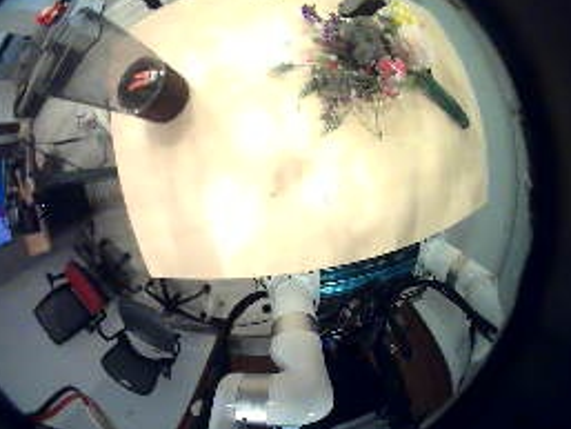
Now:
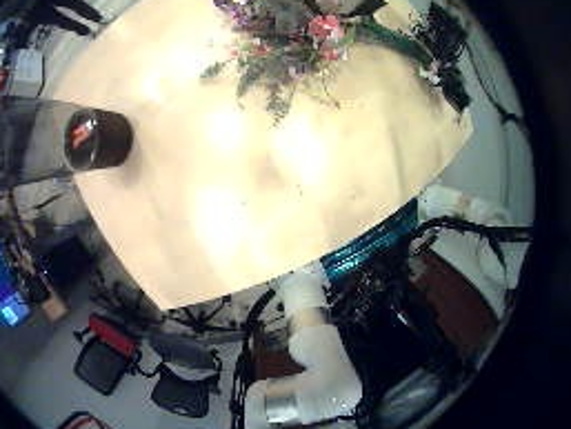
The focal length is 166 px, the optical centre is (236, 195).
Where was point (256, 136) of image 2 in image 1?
[303, 139]
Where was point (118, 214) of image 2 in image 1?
[144, 169]
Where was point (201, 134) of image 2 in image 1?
[253, 120]
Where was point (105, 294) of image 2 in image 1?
[90, 247]
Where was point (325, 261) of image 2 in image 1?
[323, 275]
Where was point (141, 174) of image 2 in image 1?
[179, 138]
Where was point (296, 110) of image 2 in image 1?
[344, 128]
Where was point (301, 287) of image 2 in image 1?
[295, 292]
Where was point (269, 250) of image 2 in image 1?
[279, 247]
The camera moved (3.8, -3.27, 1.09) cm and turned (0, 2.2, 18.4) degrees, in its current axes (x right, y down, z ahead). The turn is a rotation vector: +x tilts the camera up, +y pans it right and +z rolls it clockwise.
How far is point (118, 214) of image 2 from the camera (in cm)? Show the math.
Same point in image 1: (144, 169)
Lens distortion: too large to triangulate
Estimated depth ≈ 34.0 cm
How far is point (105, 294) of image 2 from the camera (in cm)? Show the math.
Same point in image 1: (90, 247)
Lens distortion: too large to triangulate
Estimated depth ≈ 147.9 cm
